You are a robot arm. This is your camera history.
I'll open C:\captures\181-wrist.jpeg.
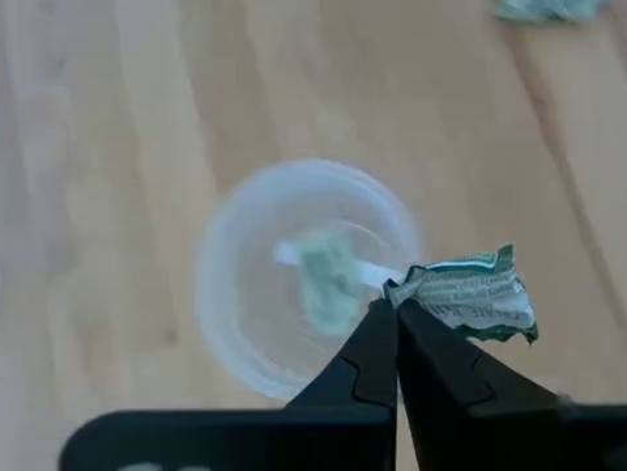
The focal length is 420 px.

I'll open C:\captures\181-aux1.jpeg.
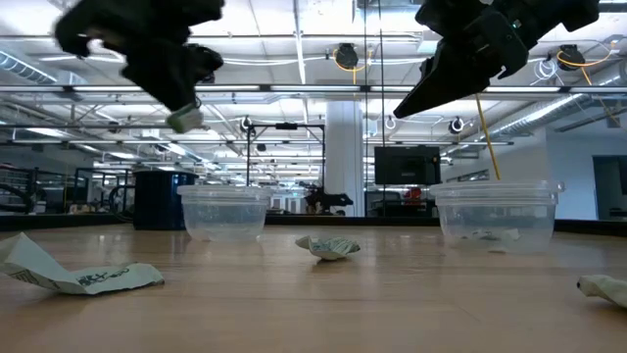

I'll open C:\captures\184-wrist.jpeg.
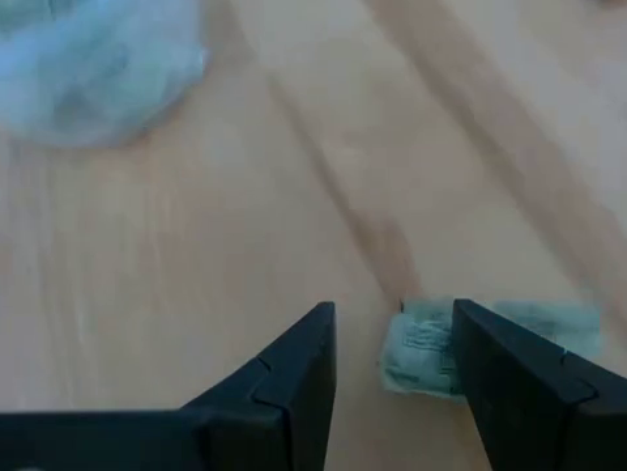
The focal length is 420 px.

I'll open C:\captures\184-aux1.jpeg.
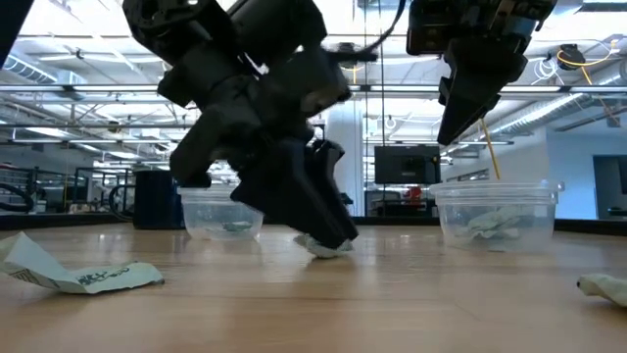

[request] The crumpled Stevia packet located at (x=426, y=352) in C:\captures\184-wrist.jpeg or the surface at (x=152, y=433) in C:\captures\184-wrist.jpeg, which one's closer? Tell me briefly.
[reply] The surface at (x=152, y=433) in C:\captures\184-wrist.jpeg sits closer.
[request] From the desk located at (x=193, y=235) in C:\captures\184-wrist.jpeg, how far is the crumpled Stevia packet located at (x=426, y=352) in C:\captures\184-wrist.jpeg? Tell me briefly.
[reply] Estimated: 7.8 centimeters.
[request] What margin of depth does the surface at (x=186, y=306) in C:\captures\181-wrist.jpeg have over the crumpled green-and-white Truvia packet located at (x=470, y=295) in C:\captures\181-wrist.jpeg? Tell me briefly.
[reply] Close to 15.8 centimeters.
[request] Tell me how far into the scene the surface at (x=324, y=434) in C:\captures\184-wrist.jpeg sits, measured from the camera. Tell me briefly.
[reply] Its depth is about 8.6 centimeters.
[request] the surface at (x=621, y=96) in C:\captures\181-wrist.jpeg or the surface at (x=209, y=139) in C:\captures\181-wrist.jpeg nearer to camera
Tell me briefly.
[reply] I'd say the surface at (x=621, y=96) in C:\captures\181-wrist.jpeg.
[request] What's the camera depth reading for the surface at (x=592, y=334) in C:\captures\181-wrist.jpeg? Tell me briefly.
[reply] I'd say 18.9 centimeters.
